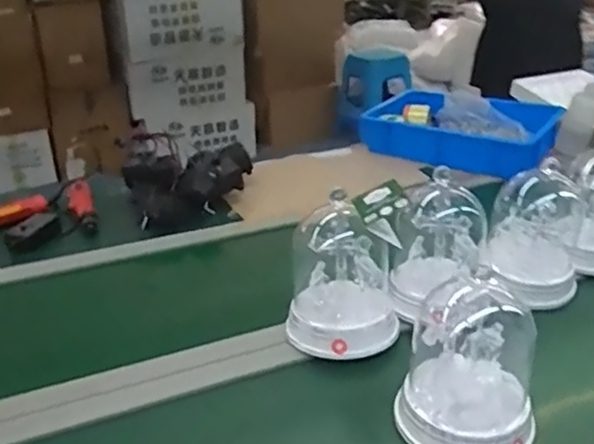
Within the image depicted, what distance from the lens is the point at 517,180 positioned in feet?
3.140

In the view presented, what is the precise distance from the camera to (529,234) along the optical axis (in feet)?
3.100

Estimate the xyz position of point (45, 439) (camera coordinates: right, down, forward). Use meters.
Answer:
(-0.293, 0.253, 0.743)

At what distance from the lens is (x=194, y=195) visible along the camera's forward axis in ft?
4.058

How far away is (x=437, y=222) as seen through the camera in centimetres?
94.0

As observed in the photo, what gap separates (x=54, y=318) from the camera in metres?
1.146

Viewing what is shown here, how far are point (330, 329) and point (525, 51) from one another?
5.189 feet

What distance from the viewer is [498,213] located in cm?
97.2

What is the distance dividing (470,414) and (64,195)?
3.054 ft

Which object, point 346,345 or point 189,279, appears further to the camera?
point 189,279

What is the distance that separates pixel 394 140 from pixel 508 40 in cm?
83.2

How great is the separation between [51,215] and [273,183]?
44.1cm

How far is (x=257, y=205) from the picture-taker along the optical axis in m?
1.287

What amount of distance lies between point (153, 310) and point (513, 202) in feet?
2.262

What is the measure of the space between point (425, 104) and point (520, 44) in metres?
0.690

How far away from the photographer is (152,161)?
4.065 feet

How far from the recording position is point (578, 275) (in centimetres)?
97.1

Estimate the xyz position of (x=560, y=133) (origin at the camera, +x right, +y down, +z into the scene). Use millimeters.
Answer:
(606, -204, 1471)

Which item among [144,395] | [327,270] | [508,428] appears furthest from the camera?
[327,270]

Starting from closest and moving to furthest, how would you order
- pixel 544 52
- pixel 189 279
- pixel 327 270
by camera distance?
pixel 327 270 → pixel 189 279 → pixel 544 52

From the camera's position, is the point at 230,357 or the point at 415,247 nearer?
the point at 230,357

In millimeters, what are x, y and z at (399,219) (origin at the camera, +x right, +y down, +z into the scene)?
(145, -3, 900)

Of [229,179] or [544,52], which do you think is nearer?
[229,179]
